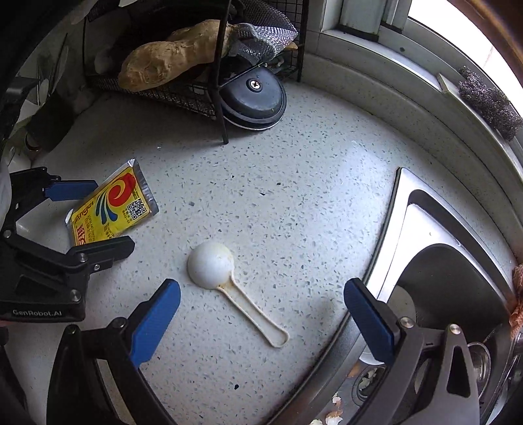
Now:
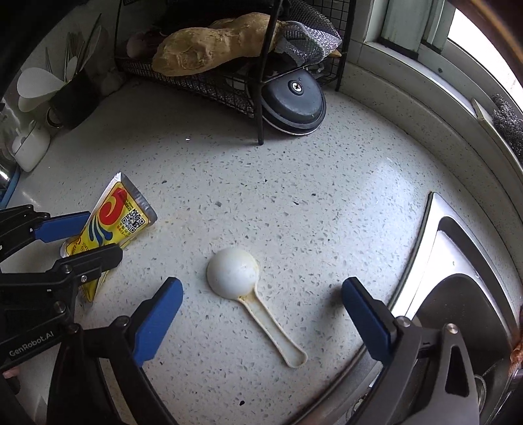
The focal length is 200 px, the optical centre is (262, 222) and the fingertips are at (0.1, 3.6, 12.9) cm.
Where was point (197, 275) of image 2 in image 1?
[179, 271]
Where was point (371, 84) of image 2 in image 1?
[331, 71]
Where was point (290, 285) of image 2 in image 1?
[264, 269]
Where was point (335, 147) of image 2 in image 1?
[298, 136]
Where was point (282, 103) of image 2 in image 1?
[241, 102]
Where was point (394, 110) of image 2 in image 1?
[356, 93]
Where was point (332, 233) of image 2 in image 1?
[299, 217]
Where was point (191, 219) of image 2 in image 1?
[168, 221]
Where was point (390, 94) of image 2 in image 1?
[350, 78]
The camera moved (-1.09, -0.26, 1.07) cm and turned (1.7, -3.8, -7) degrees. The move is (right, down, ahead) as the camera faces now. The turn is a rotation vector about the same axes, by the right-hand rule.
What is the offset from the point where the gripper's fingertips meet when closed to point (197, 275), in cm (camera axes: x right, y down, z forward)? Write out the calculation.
Match in image 1: (179, 271)
Lens distortion: small
With the camera's turn undone = (179, 271) rotated by (-1.7, 3.8, 7) degrees = (188, 266)
Shift in x = 188 - 197 = -9 px, too small to triangulate
Depth by eye: about 11.4 cm
Right of the camera: about -4.0 cm
Down from the camera: about 3.2 cm
From the fingertips = (right, down, depth) - fingertips = (-4.0, 3.2, 11.4) - (0.1, 3.6, 12.9) = (-4.1, -0.4, -1.5) cm
Between the fingers? maybe
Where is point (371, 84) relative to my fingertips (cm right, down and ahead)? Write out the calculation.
Match in image 1: (331, 71)
Lens distortion: too large to triangulate
Depth by eye: about 15.4 cm
Right of the camera: about 11.8 cm
Down from the camera: about -14.9 cm
From the fingertips = (right, down, depth) - fingertips = (11.8, -14.9, 15.4) - (0.1, 3.6, 12.9) = (11.7, -18.5, 2.5) cm
Between the fingers? no
